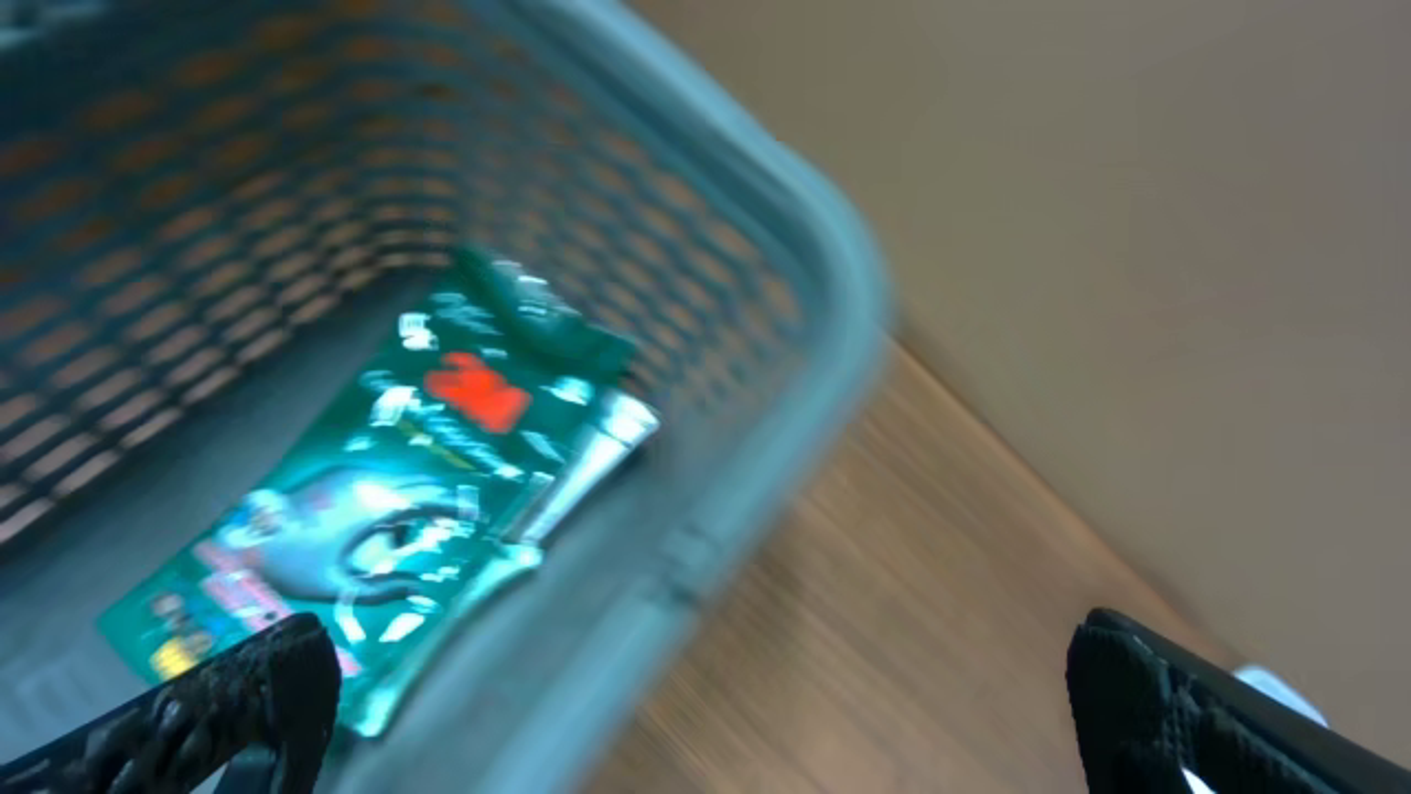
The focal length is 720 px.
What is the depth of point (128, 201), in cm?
29.1
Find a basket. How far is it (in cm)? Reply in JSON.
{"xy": [267, 146], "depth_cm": 32.8}
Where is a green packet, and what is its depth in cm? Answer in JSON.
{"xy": [400, 517], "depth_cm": 39.4}
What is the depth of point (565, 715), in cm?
20.2
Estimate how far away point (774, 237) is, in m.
0.31
